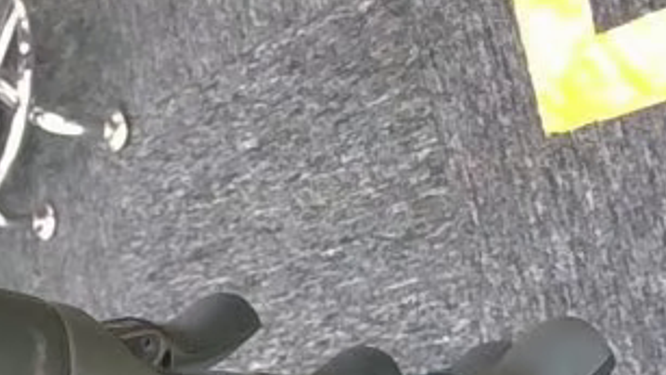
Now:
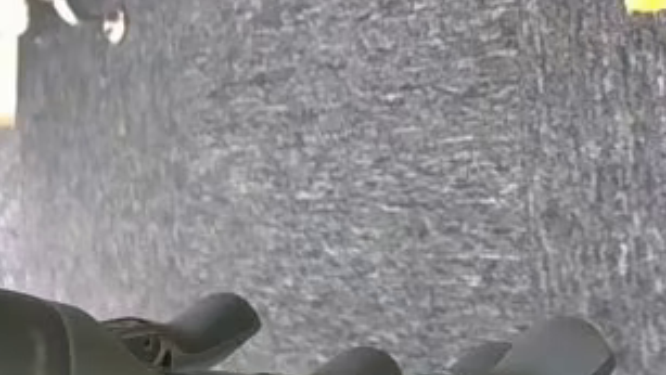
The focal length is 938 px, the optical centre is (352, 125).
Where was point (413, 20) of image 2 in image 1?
[343, 173]
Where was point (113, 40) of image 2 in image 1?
[44, 237]
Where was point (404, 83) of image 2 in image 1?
[342, 236]
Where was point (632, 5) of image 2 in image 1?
[549, 128]
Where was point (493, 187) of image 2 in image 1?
[445, 326]
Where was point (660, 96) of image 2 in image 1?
[591, 210]
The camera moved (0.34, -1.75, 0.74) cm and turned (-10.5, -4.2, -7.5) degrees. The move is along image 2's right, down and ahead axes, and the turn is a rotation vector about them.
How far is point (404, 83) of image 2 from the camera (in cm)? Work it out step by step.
Match in image 1: (342, 236)
Lens distortion: small
Without the rotation = (342, 236) rotated by (10.5, 4.2, 7.5) degrees = (408, 66)
Shift in y = 66 - 83 = -17 px
Pixels from centre = 66 - 125 = -59 px
Depth = (focal length * move down - pixels from centre * move ahead) / shift = (938 * (-1.75) - (-59) * 0.74) / (-17) = (-1641.5 - (-43.66)) / (-17) = -1597.84 / (-17) = 94.0 cm
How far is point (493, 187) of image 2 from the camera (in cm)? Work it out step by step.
Match in image 1: (445, 326)
Lens distortion: small
Without the rotation = (445, 326) rotated by (10.5, 4.2, 7.5) degrees = (496, 167)
Shift in y = 167 - 187 = -20 px
Pixels from centre = 167 - 125 = 42 px
Depth = (focal length * move down - pixels from centre * move ahead) / shift = (938 * (-1.75) - 42 * 0.74) / (-20) = (-1641.5 - 31.08) / (-20) = -1672.58 / (-20) = 83.6 cm
